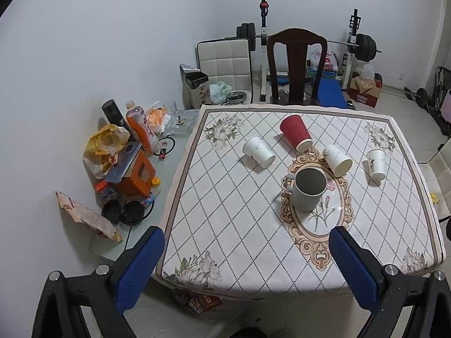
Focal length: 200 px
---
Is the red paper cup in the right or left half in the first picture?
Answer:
right
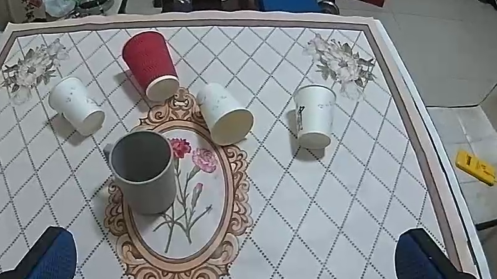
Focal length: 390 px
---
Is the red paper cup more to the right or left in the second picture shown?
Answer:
left
